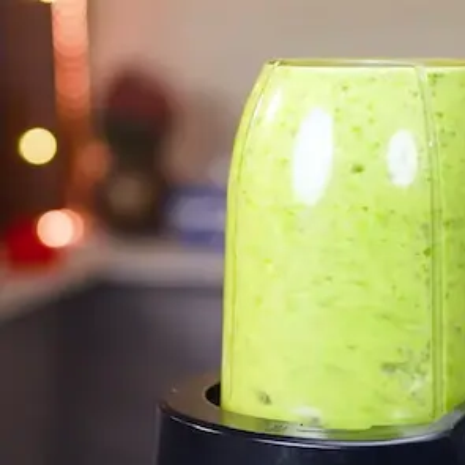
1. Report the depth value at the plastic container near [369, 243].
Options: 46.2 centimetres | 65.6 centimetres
65.6 centimetres
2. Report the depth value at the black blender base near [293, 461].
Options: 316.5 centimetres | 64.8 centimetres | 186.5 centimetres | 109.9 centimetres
64.8 centimetres
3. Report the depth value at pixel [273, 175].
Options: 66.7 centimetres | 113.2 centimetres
66.7 centimetres
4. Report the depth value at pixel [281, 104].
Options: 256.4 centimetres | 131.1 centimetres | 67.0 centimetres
67.0 centimetres
